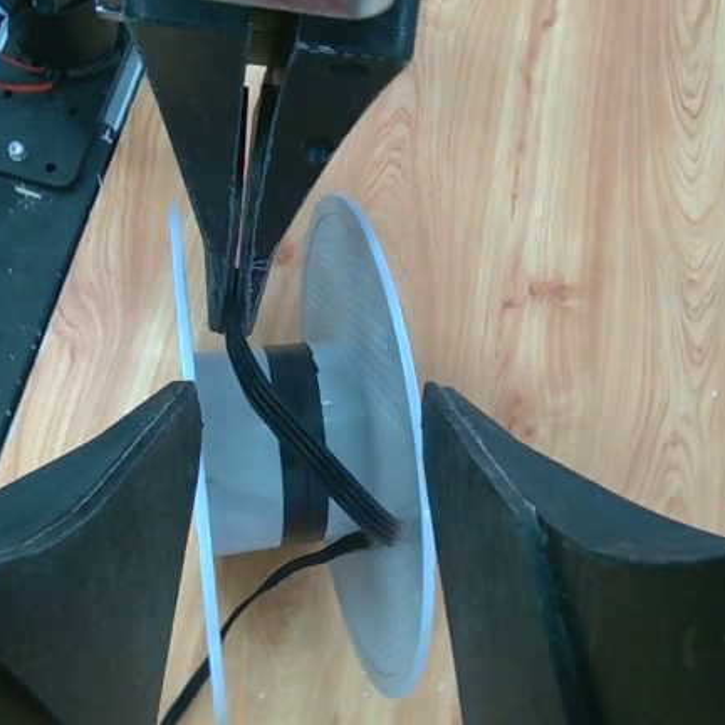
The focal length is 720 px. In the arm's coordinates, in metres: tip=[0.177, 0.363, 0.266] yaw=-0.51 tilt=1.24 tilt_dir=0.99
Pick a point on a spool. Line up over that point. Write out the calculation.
Spool: at (343, 376)
Where the gripper would land: (240, 478)
Offset right in the image ≈ 0.038 m
Offset up in the image ≈ 0.040 m
Image right, in the arm's axes = (cos(yaw), sin(yaw)) = (cos(-0.51), sin(-0.51)) = (0.873, -0.488)
Image up, in the arm's axes = (-sin(yaw), cos(yaw)) = (0.488, 0.873)
Move = offset right * image right + offset up * image up = 0.038 * (0.873, -0.488) + 0.040 * (0.488, 0.873) = (0.053, 0.016) m
Goal = tip + move = (0.177, 0.363) + (0.053, 0.016) = (0.230, 0.379) m
Length of the move = sqrt(0.053^2 + 0.016^2) = 0.055 m
Already lined up (within 0.02 m)? 0.055 >= 0.02, so no
